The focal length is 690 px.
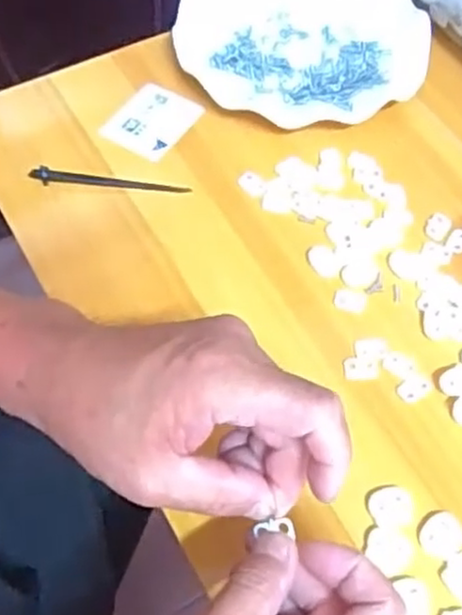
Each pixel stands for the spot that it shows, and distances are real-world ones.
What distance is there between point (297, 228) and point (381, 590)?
9.51 inches

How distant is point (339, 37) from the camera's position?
1.752 feet

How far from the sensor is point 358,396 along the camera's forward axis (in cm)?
38.7

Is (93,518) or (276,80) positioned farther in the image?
(276,80)

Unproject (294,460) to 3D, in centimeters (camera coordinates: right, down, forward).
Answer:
(2.7, 6.5, 29.2)

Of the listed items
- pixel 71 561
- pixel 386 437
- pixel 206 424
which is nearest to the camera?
pixel 206 424

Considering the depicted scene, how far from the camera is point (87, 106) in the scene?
0.511 meters

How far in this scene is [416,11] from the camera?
1.714ft

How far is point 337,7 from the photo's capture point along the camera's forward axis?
1.768 feet

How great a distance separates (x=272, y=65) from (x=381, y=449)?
30.4cm

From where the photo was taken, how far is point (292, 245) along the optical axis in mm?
440

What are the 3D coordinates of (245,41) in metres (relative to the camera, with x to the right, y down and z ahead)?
(0.011, -0.202, 0.529)

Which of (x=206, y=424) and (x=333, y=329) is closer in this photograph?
(x=206, y=424)

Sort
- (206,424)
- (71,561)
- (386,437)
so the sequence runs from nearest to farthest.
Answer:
(206,424)
(386,437)
(71,561)

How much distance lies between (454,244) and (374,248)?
53mm

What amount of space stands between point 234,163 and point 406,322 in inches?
6.40

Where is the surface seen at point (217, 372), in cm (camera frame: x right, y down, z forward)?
(-0.5, 2.5, 26.6)

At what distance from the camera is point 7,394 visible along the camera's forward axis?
29.7cm

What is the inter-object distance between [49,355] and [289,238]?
7.89 inches

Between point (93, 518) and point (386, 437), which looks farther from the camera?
point (93, 518)

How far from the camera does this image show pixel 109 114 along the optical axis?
50.7cm

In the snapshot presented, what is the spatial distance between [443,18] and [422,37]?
0.081ft

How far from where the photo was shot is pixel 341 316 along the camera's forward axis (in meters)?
0.414
